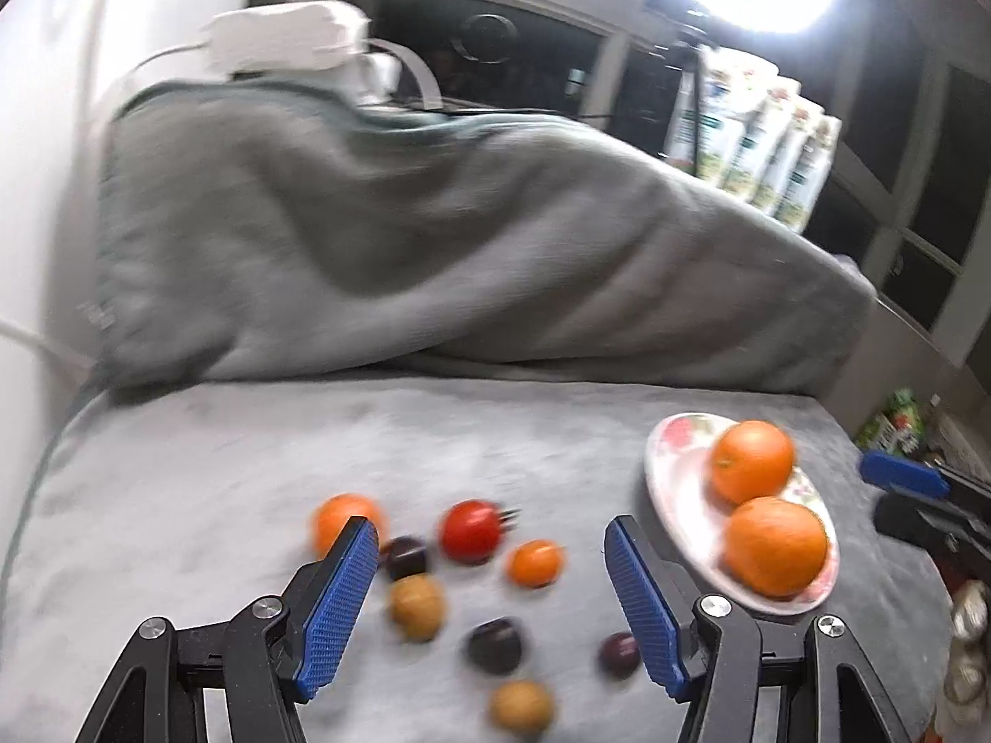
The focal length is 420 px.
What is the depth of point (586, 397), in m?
0.346
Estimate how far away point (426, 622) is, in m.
0.168
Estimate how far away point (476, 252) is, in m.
0.274
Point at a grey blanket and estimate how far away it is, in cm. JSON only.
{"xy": [432, 252], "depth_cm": 26.4}
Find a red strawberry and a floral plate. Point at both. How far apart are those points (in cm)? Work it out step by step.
Red strawberry: at (471, 531), depth ≈ 20.2 cm
Floral plate: at (673, 466), depth ≈ 28.2 cm
Gap across the image ≈ 14.1 cm
Depth gap = 28.2 - 20.2 = 8.0 cm
Distance = sqrt(gap across the image^2 + depth gap^2) = sqrt(14.1^2 + 8.0^2) = 16.2 cm
